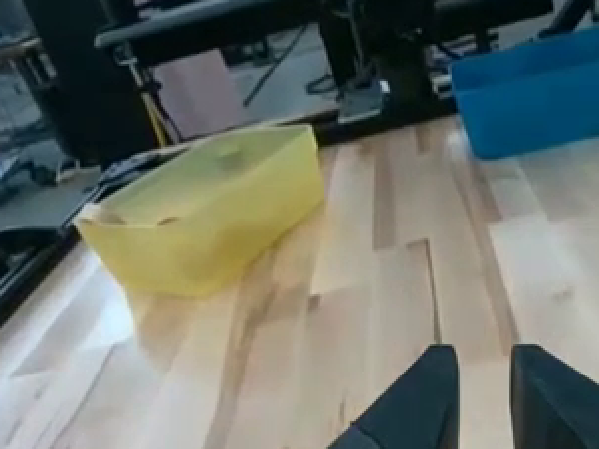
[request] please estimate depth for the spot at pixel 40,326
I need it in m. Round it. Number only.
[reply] 0.56
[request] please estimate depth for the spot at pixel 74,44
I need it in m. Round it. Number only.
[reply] 3.55
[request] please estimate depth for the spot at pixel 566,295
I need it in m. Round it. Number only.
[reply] 0.35
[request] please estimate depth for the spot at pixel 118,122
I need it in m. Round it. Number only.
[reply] 3.75
